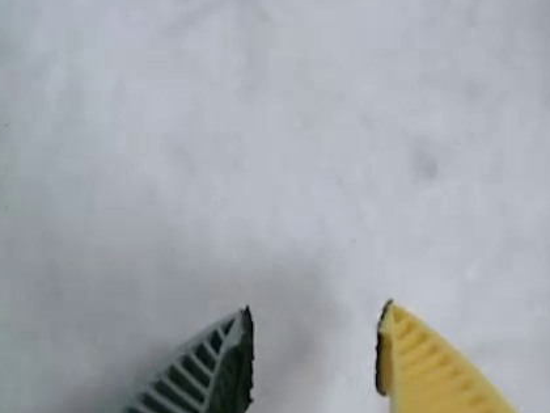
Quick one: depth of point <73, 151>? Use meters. The estimated depth of point <73, 151> from the camera is 0.157 m.
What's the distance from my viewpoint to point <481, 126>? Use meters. The range from the camera to point <481, 126> is 0.158 m.
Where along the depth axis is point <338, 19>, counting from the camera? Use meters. The z-distance from the camera to point <338, 19> is 0.162 m.
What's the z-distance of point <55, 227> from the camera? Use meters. Measured from the camera, point <55, 227> is 0.154 m away.
